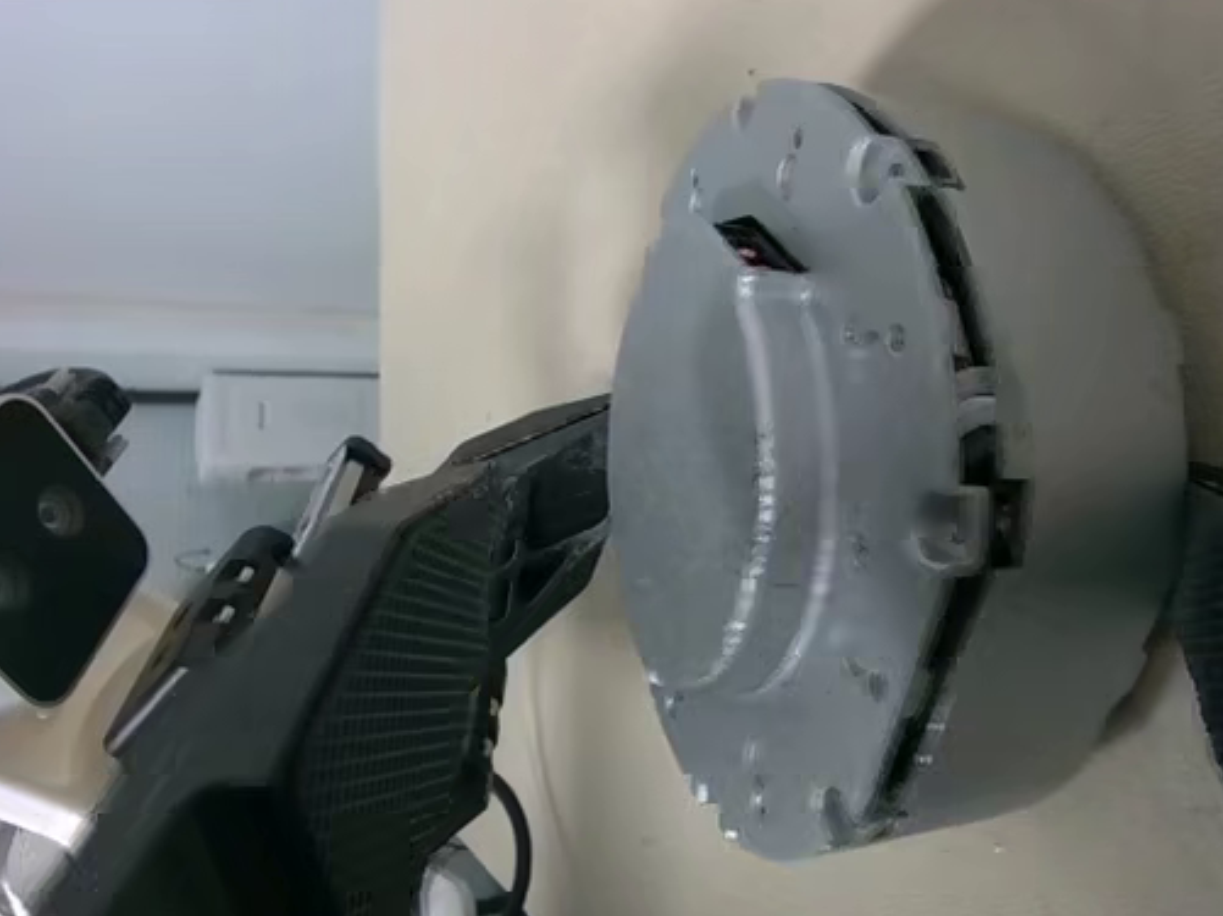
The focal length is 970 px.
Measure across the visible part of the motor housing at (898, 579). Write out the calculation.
Actual span ≈ 6.5 cm
Edges: (898, 123), (898, 836)
Apparent span = 836 − 123 = 713 px
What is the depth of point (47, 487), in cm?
16.7
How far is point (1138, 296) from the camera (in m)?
0.088
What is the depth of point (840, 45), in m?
0.150
